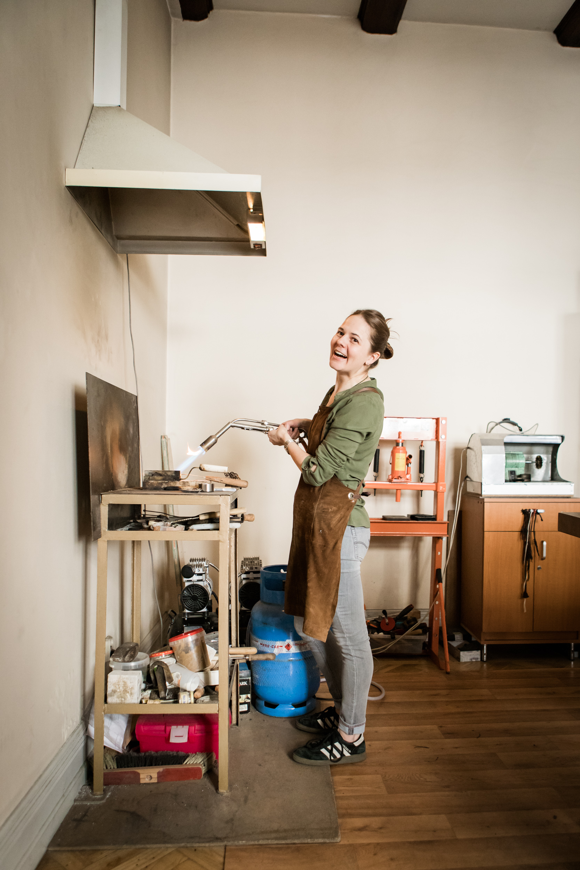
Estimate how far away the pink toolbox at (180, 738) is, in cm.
178.9
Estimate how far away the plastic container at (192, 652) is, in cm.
186.9
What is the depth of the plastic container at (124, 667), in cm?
177.1
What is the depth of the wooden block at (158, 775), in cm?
170.3
